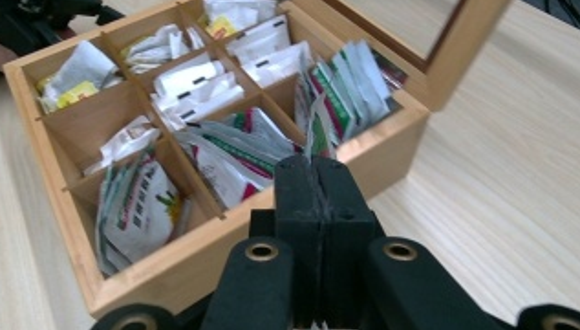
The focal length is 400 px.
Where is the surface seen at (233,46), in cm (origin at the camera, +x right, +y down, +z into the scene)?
(-4.6, -9.5, 31.6)

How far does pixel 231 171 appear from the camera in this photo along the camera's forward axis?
24.4cm

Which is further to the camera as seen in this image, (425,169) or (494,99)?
(494,99)

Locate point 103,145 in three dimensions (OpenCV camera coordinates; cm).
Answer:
(-14.8, -1.5, 30.8)

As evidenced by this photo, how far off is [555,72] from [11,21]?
1.633 ft

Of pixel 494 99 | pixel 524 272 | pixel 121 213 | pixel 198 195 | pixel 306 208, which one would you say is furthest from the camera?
pixel 494 99

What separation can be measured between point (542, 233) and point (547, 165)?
6.5cm

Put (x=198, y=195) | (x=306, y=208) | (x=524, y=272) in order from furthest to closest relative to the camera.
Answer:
(x=524, y=272) > (x=198, y=195) > (x=306, y=208)

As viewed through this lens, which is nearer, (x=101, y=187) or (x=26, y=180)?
(x=101, y=187)

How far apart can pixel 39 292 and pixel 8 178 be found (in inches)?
4.58

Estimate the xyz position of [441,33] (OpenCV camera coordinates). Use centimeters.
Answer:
(9.2, -8.0, 24.6)

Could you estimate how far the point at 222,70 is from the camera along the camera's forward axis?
31.2 cm

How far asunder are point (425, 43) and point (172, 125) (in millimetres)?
182

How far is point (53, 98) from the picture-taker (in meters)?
0.303

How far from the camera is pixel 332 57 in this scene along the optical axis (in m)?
0.283

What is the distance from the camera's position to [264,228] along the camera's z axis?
0.298 feet

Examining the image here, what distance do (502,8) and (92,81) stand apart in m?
0.282

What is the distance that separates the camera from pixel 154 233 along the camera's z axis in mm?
240

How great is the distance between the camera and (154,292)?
8.25 inches

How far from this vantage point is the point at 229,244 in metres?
0.223

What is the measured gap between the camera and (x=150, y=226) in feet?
0.786

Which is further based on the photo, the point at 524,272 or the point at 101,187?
the point at 524,272

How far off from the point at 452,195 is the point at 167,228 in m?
0.213
